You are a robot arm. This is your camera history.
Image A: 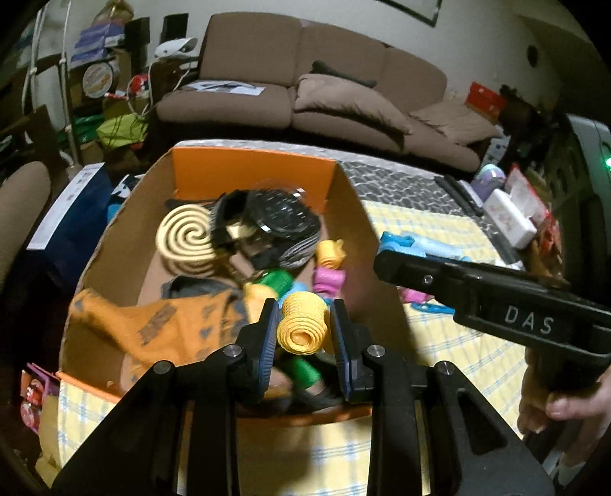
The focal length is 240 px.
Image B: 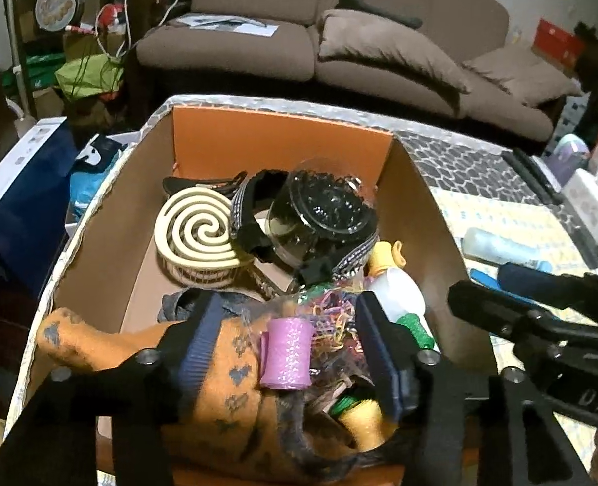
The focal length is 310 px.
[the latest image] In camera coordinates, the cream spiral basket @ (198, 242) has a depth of 233 mm.
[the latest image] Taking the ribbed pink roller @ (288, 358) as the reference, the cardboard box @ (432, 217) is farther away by 108 mm.
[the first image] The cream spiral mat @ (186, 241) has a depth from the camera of 231 mm.
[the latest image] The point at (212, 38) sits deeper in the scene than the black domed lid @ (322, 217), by 545 mm.
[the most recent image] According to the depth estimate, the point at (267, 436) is 115 mm from the camera.
